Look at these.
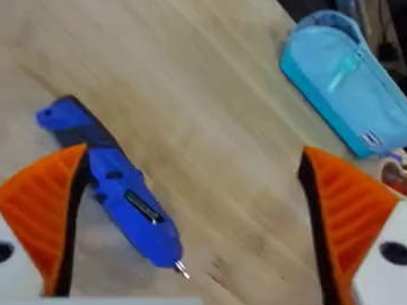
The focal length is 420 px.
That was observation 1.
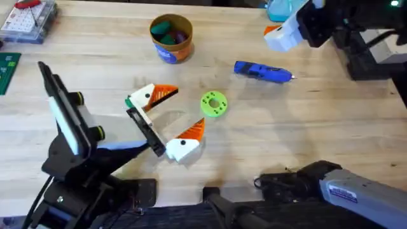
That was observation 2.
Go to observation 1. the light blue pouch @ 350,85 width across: 106 millimeters
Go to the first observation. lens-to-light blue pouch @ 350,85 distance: 576 millimeters
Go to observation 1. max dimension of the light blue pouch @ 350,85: 239 millimeters
